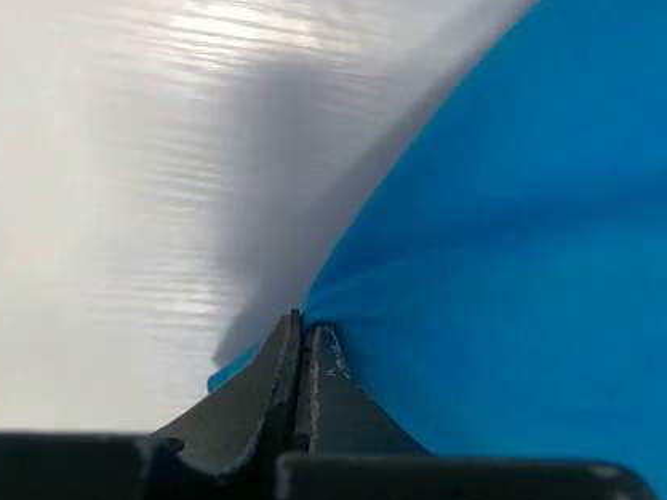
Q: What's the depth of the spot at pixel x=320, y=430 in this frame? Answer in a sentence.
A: The distance between the lens and the spot at pixel x=320, y=430 is 0.081 m.
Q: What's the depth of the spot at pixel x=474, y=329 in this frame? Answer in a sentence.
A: The distance between the lens and the spot at pixel x=474, y=329 is 0.223 m.
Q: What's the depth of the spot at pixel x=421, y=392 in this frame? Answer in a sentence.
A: The distance between the lens and the spot at pixel x=421, y=392 is 0.223 m.
